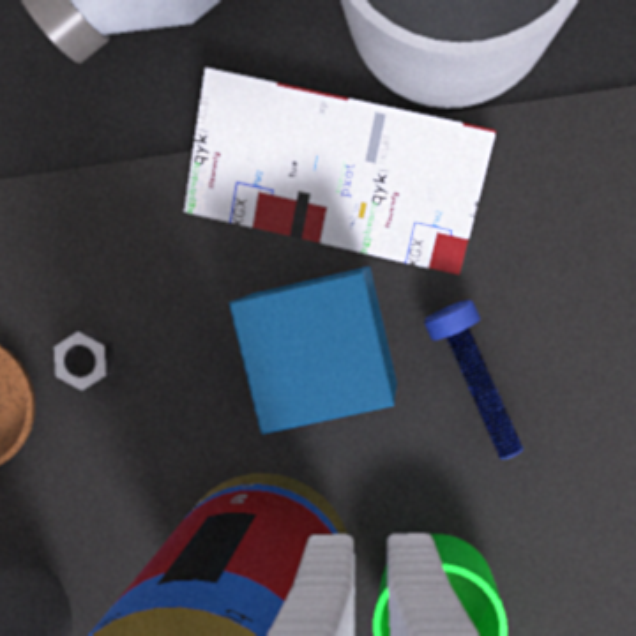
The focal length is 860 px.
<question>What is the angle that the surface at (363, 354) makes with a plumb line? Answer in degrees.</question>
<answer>approx. 90°</answer>
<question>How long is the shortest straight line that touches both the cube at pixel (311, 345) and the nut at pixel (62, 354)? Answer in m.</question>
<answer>approx. 0.058 meters</answer>
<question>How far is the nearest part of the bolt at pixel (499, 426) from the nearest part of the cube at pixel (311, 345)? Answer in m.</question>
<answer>approx. 0.015 meters</answer>
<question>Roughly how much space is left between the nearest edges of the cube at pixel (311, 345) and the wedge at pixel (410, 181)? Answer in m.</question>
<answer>approx. 0.004 meters</answer>
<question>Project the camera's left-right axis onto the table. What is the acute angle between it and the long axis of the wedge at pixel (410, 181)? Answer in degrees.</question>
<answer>approx. 13°</answer>
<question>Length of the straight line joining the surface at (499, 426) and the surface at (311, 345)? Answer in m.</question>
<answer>approx. 0.078 meters</answer>
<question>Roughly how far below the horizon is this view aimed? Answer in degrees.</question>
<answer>approx. 81°</answer>
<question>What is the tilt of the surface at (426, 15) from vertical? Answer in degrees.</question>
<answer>approx. 90°</answer>
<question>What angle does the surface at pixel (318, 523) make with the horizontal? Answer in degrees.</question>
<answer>approx. 90°</answer>
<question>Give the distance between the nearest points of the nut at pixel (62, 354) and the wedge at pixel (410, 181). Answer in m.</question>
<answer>approx. 0.058 meters</answer>
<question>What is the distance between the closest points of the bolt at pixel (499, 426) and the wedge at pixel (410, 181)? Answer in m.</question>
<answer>approx. 0.010 meters</answer>
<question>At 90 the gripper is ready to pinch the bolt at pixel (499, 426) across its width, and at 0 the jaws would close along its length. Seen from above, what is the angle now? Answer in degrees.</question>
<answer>approx. 67°</answer>
